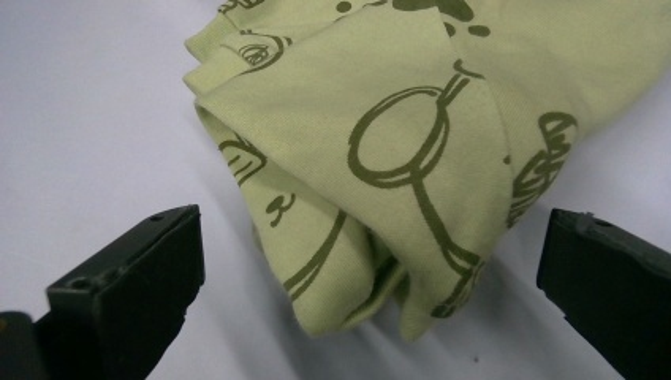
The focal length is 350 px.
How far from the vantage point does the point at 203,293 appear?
11.8 cm

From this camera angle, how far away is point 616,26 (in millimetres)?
109

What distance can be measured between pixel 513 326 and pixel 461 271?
0.051m

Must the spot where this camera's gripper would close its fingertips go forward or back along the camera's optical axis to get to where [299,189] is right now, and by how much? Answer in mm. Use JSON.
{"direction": "back", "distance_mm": 29}

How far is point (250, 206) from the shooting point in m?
0.091

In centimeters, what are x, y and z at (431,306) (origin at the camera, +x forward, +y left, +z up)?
(6.9, -1.9, -2.4)

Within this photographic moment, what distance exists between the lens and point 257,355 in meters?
0.108

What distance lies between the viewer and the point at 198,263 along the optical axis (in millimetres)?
79

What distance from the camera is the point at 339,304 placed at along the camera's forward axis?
0.072 meters

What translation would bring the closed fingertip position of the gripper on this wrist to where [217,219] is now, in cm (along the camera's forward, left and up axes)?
(1.7, 5.3, -0.5)

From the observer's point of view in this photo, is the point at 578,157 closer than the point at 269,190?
No

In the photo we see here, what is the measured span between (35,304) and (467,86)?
159mm

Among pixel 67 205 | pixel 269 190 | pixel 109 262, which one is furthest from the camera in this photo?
pixel 67 205

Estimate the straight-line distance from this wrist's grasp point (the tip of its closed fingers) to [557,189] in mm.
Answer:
68

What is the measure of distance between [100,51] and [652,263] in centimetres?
23.2

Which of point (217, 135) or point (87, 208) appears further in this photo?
point (87, 208)

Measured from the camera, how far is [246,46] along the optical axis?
12.7 cm

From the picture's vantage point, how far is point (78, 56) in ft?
0.595

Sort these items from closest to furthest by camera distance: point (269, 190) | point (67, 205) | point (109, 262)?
point (109, 262) < point (269, 190) < point (67, 205)

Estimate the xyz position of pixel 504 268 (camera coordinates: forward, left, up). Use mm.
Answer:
(109, -54, -25)

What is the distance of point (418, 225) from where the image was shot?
0.065 metres

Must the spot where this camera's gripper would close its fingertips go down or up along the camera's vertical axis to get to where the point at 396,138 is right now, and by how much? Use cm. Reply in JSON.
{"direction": "up", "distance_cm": 1.8}

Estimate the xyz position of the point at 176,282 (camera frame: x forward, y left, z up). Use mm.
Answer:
(73, 34, -20)

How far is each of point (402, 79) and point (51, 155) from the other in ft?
0.527

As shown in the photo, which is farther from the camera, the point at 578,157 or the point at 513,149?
the point at 578,157

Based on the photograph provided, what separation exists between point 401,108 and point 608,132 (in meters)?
0.093

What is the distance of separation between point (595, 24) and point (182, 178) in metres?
0.157
